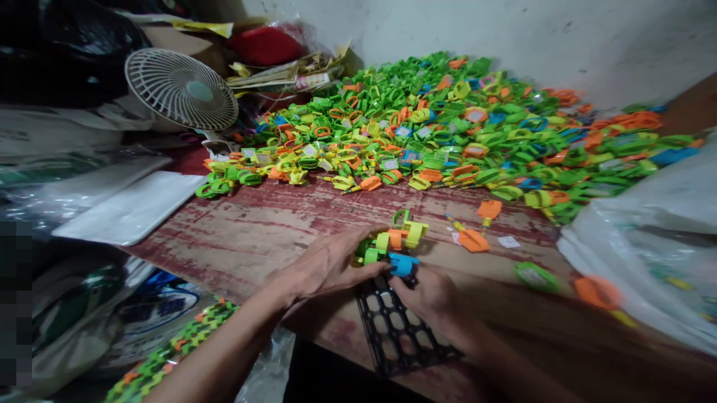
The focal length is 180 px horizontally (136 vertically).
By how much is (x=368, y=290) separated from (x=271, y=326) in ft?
0.53

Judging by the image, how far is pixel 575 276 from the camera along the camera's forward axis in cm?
30.8

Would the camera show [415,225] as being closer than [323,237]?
No

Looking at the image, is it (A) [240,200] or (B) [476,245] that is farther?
(A) [240,200]

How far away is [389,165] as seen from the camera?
0.47 meters

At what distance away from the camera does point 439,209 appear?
16.67 inches

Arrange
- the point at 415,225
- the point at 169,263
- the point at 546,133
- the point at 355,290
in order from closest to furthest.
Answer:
the point at 415,225
the point at 355,290
the point at 169,263
the point at 546,133

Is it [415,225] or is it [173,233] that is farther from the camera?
[173,233]

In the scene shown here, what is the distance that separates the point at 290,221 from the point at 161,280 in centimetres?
57.6

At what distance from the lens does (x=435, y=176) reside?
0.45 metres

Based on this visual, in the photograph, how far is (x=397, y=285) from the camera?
24.5cm

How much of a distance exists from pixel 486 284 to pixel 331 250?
0.29 m

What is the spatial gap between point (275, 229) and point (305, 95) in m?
0.78

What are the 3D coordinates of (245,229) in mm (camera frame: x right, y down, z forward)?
(-239, 81, 393)

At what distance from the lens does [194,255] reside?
13.85 inches

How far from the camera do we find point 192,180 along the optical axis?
50.4cm

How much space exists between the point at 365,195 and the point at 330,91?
2.079 ft

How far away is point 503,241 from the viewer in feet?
1.17

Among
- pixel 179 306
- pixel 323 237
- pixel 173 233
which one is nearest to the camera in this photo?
pixel 323 237

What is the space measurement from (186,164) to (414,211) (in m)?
0.75

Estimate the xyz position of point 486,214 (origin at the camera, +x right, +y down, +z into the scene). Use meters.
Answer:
(0.299, 0.036, 0.393)

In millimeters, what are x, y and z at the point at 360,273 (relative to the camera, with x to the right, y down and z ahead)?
(9, 106, 197)

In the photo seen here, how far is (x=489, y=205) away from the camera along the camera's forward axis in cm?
39.1
